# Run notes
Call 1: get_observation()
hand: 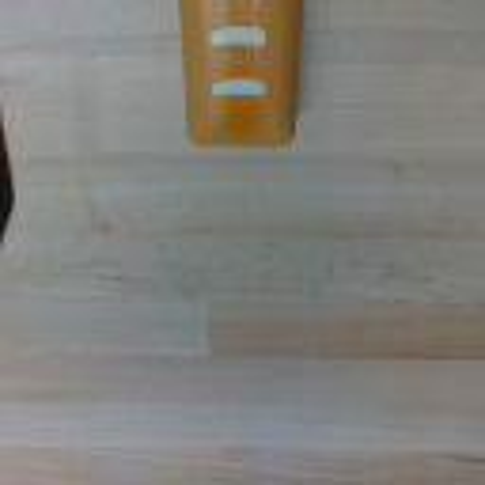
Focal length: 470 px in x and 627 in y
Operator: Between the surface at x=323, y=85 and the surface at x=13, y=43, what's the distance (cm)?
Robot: About 13.4 cm
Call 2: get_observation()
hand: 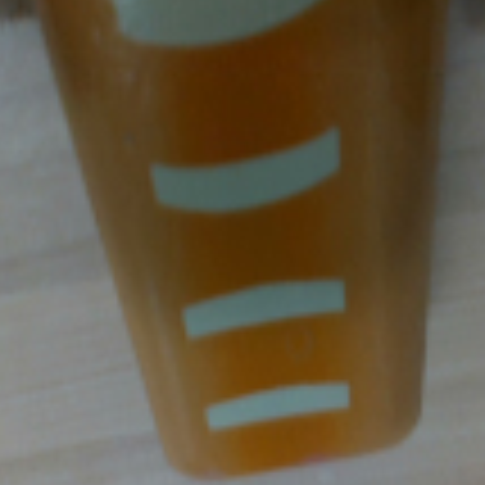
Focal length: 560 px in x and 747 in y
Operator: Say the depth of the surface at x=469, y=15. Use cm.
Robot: About 7.8 cm
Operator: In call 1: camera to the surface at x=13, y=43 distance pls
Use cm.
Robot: About 19.9 cm
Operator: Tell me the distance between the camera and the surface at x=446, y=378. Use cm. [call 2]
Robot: About 11.6 cm
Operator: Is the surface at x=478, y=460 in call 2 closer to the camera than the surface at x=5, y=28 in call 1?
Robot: Yep
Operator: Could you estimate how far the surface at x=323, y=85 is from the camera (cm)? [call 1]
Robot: About 20.8 cm
